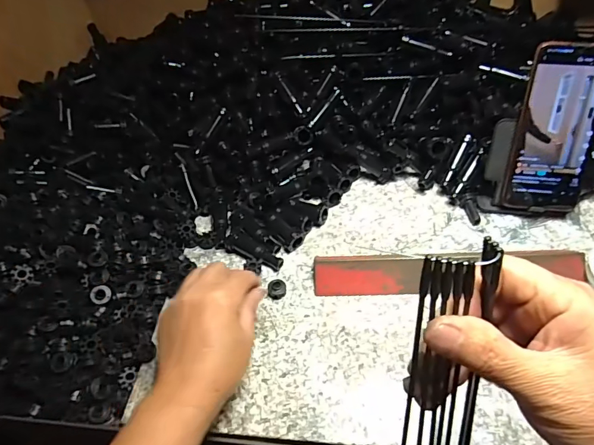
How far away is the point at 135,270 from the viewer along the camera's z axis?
45.2cm

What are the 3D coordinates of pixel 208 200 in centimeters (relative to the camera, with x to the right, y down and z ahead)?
(-10.7, -2.7, 51.7)

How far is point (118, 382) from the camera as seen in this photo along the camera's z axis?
389 millimetres

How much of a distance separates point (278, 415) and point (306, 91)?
0.40 m

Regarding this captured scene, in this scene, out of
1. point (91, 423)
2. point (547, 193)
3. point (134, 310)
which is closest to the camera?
point (91, 423)

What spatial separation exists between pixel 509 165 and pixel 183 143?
385 mm

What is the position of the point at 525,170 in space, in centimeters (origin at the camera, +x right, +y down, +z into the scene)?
(24.5, -5.6, 46.1)

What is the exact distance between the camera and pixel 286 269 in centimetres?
46.0

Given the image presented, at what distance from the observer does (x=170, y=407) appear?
0.950 ft

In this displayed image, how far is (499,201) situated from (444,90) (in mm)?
161

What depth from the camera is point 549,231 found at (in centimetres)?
47.7

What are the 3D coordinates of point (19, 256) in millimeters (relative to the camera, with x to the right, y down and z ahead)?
(-273, 33, 424)

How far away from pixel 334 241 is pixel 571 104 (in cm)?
27.6

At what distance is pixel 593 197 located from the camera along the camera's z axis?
50.4 cm

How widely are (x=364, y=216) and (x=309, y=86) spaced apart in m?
0.20

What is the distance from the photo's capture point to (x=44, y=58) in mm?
634

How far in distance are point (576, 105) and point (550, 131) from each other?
1.28 inches

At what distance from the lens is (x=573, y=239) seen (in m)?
0.47

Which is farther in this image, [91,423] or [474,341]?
[91,423]

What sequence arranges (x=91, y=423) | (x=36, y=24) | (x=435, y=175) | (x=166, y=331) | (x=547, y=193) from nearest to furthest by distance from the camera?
(x=166, y=331)
(x=91, y=423)
(x=547, y=193)
(x=435, y=175)
(x=36, y=24)

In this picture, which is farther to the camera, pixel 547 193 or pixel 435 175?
pixel 435 175

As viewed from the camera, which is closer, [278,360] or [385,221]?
[278,360]

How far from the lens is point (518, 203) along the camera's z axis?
0.47 m
